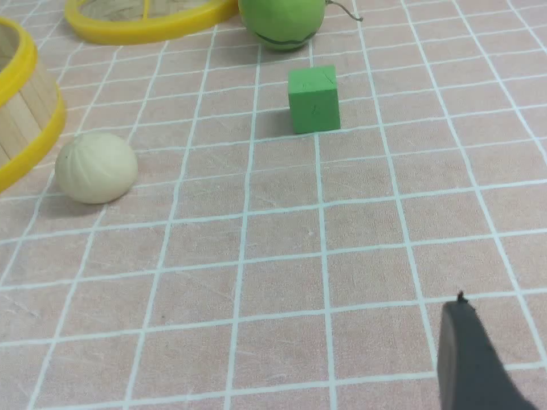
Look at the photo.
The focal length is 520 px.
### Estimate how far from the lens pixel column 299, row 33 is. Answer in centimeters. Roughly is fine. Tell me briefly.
Pixel column 299, row 33 appears at a camera distance of 47 centimeters.

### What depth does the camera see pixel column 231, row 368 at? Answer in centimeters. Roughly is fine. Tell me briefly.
Relative to the camera, pixel column 231, row 368 sits at a depth of 26 centimeters.

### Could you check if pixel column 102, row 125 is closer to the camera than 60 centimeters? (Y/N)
Y

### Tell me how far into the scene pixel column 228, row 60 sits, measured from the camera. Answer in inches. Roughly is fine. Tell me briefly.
The depth of pixel column 228, row 60 is 20 inches.

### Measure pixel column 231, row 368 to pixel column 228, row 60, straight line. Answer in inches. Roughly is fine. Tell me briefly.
distance from pixel column 231, row 368 to pixel column 228, row 60 is roughly 13 inches

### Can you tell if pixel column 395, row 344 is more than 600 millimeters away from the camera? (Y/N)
N

